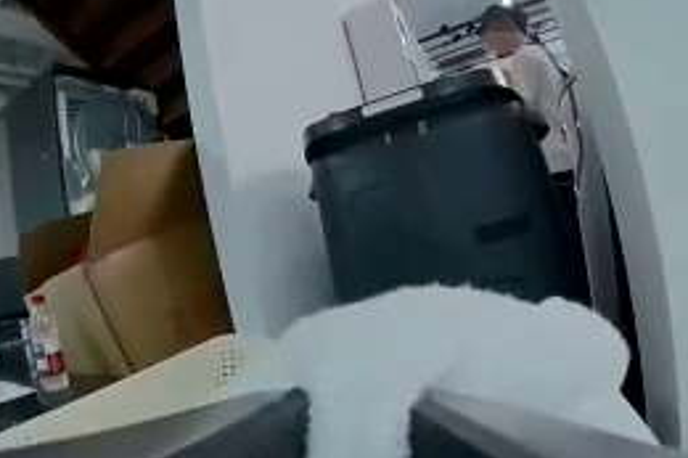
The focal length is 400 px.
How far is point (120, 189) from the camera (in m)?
0.804
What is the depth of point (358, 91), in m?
2.013
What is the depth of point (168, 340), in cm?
91.7
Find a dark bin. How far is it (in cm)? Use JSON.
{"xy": [435, 189], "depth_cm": 82.8}
